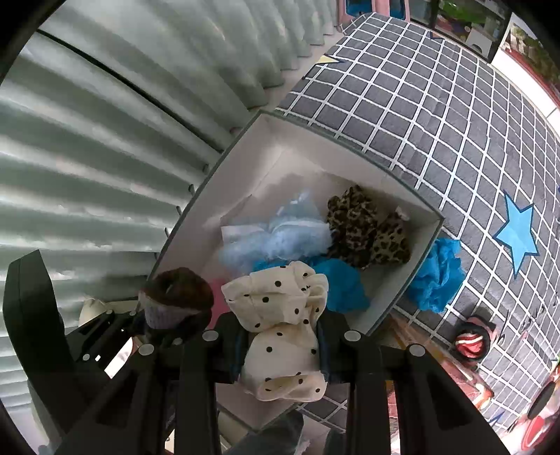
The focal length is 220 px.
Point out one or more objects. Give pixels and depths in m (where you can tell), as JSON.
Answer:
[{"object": "pale blue fluffy cloth", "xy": [280, 238], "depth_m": 0.227}, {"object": "blue star", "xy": [518, 235]}, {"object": "bright blue cloth", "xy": [343, 284], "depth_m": 0.198}, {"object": "hat", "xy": [175, 298], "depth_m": 0.137}, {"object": "cream polka-dot cloth", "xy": [280, 315], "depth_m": 0.079}, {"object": "box", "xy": [245, 154], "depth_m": 0.219}]

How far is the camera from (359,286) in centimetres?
20.1

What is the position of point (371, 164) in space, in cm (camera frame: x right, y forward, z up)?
(7.5, 16.4, 6.3)

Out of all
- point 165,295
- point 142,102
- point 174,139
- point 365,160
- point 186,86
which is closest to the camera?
point 165,295

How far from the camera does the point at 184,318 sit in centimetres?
14.0

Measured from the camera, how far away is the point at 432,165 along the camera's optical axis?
0.23m

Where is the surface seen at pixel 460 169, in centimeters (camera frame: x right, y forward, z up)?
(24.9, 21.3, 9.6)

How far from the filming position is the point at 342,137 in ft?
0.86

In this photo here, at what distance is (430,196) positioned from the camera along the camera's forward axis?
0.23 m

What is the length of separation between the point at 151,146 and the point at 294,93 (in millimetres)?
574

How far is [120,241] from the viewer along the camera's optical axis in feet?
2.27

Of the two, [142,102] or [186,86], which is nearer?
[142,102]

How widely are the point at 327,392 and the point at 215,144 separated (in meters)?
0.94

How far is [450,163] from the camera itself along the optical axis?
21.8 centimetres

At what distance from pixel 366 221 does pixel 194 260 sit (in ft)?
0.69

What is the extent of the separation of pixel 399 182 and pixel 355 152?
45 millimetres

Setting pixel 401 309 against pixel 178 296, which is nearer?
pixel 178 296

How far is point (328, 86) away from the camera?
0.27m
